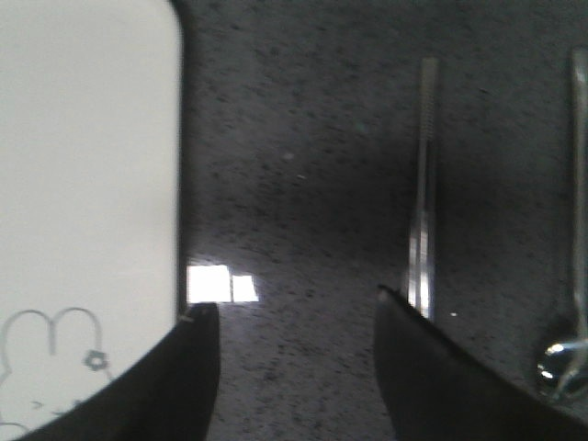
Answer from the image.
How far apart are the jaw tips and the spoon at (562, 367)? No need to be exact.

19cm.

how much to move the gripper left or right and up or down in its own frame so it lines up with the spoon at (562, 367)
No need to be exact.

14cm right and 9cm down.

